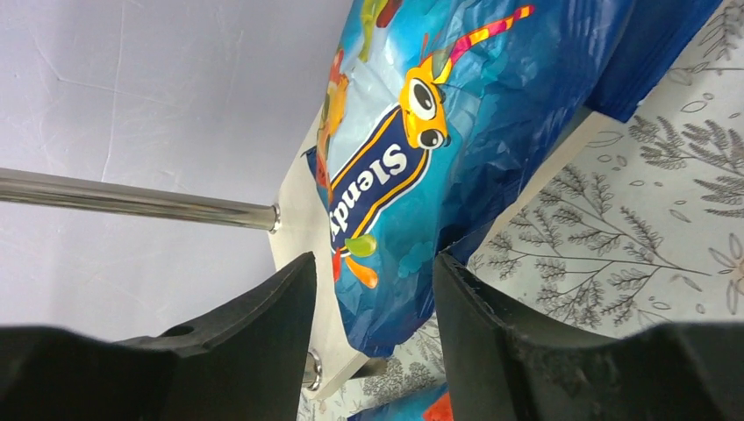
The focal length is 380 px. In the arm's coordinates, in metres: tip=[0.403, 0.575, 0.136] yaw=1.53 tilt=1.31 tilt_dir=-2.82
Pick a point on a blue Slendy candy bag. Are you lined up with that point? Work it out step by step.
Blue Slendy candy bag: pixel (413, 132)
Spot straight below the gripper: (388, 263)
Gap right in the image ≈ 0.025 m
Gap up in the image ≈ 0.046 m
Image right, in the arm's axes = (cos(yaw), sin(yaw)) = (cos(1.53), sin(1.53)) = (0.041, 0.999)
Image up, in the arm's axes = (-sin(yaw), cos(yaw)) = (-0.999, 0.041)
Move = gap right × image right + gap up × image up = 0.025 × (0.041, 0.999) + 0.046 × (-0.999, 0.041) = (-0.045, 0.027) m
Target = tip + move = (0.403, 0.575) + (-0.045, 0.027) = (0.358, 0.602) m
Length of the move = √((-0.045)² + 0.027²) = 0.052 m
Lined up (within 0.02 m)? 0.052 ≥ 0.02, so no
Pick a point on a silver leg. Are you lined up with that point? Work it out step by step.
Silver leg: pixel (131, 201)
Spot straight below the gripper: (388, 263)
Gap right in the image ≈ -0.235 m
Gap up in the image ≈ 0.068 m
Image right, in the arm's axes = (cos(yaw), sin(yaw)) = (cos(1.53), sin(1.53)) = (0.041, 0.999)
Image up, in the arm's axes = (-sin(yaw), cos(yaw)) = (-0.999, 0.041)
Move = gap right × image right + gap up × image up = -0.235 × (0.041, 0.999) + 0.068 × (-0.999, 0.041) = (-0.078, -0.232) m
Target = tip + move = (0.403, 0.575) + (-0.078, -0.232) = (0.325, 0.343) m
Length of the move = √((-0.078)² + (-0.232)²) = 0.245 m
Lined up (within 0.02 m)? 0.245 ≥ 0.02, so no
